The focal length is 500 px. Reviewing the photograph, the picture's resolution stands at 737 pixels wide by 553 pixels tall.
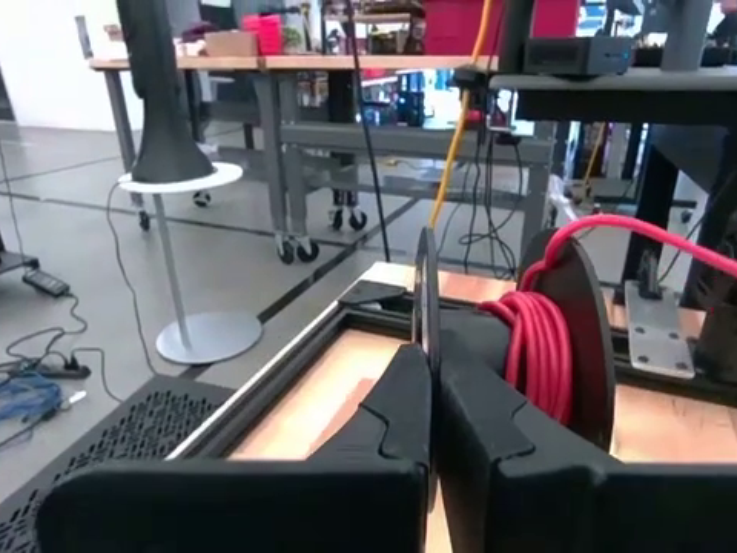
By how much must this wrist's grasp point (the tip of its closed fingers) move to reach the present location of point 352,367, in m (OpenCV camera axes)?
(-0.027, 0.068, 0.369)

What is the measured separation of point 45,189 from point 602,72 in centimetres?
402.0

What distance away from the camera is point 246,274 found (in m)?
2.492

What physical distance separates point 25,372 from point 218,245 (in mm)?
1302

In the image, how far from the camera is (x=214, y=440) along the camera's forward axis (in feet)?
1.192

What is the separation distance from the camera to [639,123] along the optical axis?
0.714 meters

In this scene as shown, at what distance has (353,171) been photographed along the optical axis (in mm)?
2639

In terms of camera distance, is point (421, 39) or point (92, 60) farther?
point (92, 60)

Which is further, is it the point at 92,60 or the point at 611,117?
the point at 92,60

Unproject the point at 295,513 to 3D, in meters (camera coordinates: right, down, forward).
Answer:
(-0.005, 0.016, 0.034)

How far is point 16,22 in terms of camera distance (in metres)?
4.701

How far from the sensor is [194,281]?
2.407 metres

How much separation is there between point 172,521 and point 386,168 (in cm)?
274.4

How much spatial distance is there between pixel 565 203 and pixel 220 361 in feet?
5.211

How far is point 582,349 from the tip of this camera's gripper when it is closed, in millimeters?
35

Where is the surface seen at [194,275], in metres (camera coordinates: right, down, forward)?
(-0.866, -0.003, 2.484)

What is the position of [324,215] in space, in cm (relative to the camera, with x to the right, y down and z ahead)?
(-27.3, -37.8, 313.0)

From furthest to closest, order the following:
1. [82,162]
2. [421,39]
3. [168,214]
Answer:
[82,162] > [168,214] > [421,39]

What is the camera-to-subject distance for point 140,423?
0.668m

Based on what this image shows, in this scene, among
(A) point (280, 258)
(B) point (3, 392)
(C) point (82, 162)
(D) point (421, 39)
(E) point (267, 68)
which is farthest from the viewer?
(C) point (82, 162)

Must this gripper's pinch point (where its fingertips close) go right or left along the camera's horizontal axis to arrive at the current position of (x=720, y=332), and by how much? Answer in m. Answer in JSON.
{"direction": "right", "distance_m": 0.284}

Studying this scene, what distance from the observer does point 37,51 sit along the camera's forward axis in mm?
4817

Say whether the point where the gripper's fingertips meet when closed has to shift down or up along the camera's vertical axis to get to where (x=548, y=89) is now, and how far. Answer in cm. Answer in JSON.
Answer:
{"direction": "up", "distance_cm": 29.2}

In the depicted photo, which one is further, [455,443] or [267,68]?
[267,68]

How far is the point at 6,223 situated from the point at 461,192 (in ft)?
9.065

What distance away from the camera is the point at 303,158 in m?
2.464

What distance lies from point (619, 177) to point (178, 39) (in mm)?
2869
